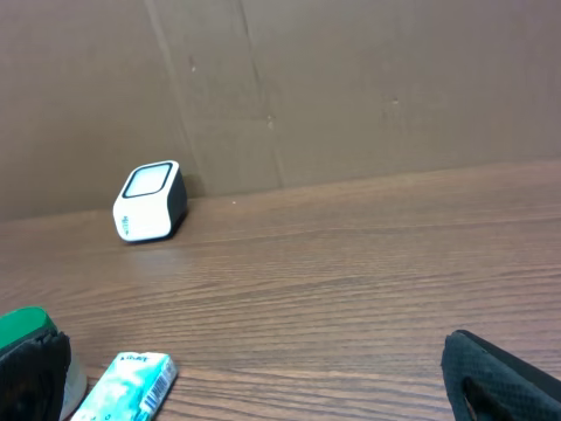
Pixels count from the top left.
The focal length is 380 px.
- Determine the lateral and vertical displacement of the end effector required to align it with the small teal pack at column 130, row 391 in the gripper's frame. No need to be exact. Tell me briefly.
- 10 cm left and 18 cm down should do it.
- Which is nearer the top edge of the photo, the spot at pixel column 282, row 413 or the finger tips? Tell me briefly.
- The finger tips are closer to the top edge than the spot at pixel column 282, row 413.
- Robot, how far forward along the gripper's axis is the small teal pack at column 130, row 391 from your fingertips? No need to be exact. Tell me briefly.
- About 14 cm.
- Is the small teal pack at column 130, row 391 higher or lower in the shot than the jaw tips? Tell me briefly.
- The small teal pack at column 130, row 391 is lower in the shot.
